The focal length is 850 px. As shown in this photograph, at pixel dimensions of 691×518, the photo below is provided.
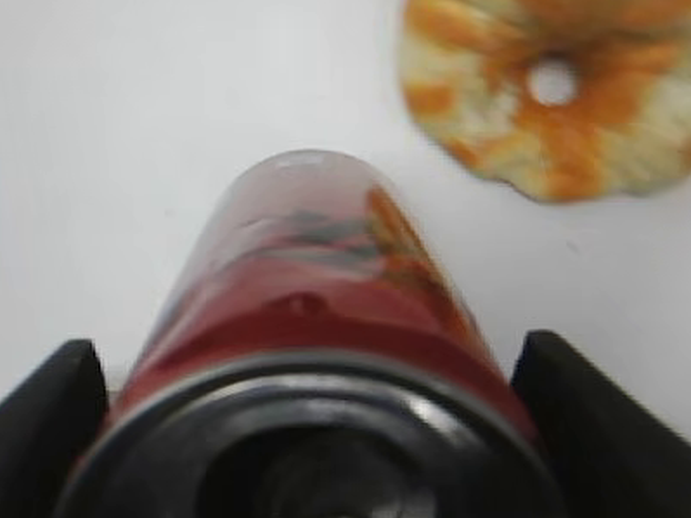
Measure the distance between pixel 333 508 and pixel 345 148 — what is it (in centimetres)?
21.3

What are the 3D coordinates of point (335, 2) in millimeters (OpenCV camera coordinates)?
(-3, -85, 280)

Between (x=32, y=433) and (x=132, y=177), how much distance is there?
0.683ft

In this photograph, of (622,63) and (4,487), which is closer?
(4,487)

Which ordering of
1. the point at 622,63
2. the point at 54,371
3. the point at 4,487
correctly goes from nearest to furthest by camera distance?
the point at 4,487, the point at 54,371, the point at 622,63

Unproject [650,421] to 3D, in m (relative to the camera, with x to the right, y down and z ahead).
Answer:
(0.034, 0.018, 0.097)

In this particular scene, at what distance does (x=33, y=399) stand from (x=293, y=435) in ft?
0.113

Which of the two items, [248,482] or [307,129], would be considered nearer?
[248,482]

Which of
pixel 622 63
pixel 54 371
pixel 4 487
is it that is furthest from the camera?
pixel 622 63

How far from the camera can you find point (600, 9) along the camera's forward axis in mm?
250

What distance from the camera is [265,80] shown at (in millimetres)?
284

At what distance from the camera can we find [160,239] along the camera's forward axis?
0.291m

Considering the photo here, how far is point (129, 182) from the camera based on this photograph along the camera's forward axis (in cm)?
29.0

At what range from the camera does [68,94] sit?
0.287 meters

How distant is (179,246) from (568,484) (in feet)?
0.693

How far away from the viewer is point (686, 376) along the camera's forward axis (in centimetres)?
28.6

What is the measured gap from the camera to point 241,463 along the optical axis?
0.083 m

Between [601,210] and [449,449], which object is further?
[601,210]

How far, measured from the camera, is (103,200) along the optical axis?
0.291 meters

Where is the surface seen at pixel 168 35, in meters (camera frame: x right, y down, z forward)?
(-0.060, -0.075, 0.283)

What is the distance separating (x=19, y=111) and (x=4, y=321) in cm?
7.4

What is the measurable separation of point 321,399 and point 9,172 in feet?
0.800

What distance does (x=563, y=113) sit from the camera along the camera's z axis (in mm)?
267
